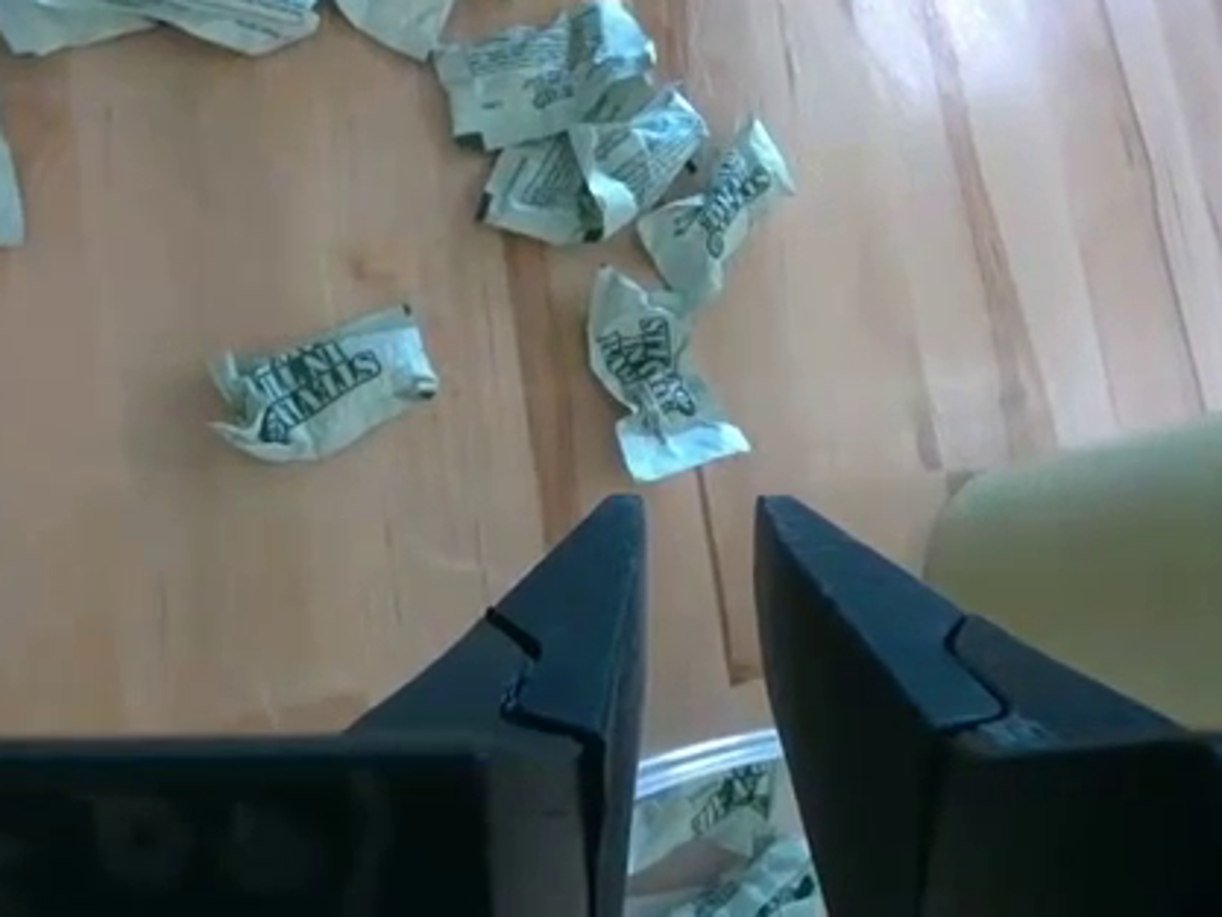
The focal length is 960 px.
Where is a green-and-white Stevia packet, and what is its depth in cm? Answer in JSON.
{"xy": [678, 435], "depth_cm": 22.9}
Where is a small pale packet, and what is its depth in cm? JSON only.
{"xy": [315, 394], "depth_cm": 19.1}
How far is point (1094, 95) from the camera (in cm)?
35.7
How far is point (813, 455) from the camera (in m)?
0.260
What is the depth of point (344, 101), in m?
0.213
